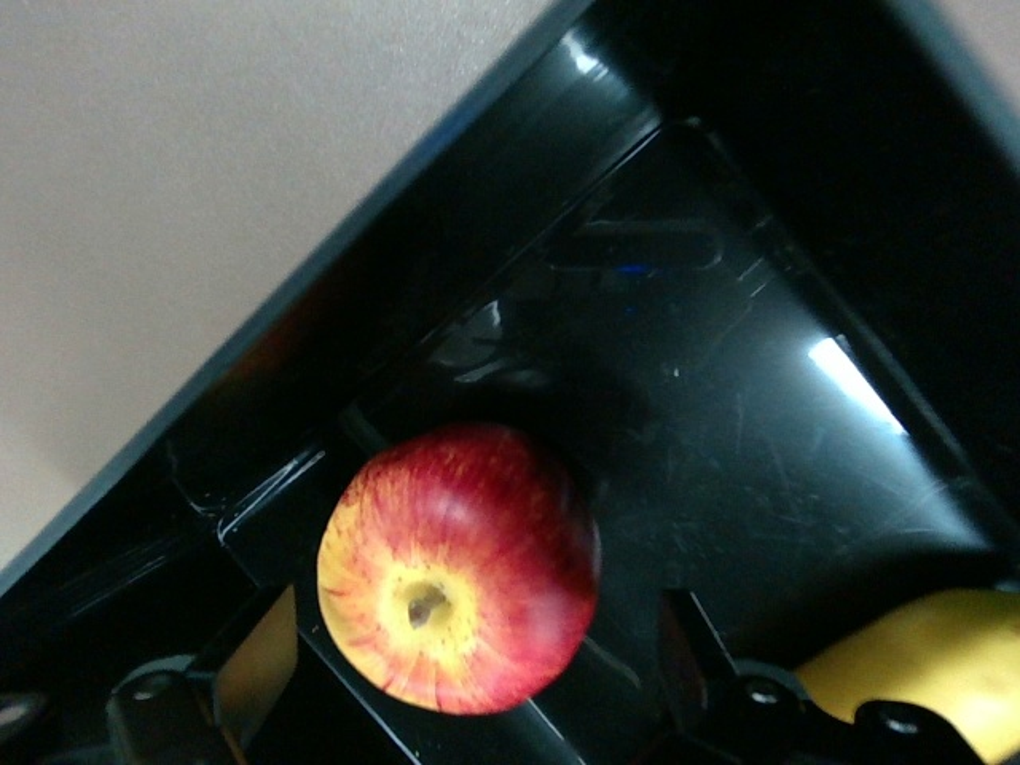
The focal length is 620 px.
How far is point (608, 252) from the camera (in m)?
0.182
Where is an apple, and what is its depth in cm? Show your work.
Pixel: (458, 550)
Edge pixels: (396, 446), (522, 699)
Apparent size = √((522 - 396)² + (699 - 446)²) = 283 px
Real size ≈ 6.8 cm
Depth = focal length · real size / apparent size = 620 · 6.8 / 283 = 14.9 cm
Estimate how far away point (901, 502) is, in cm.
18.2
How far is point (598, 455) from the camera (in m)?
0.197
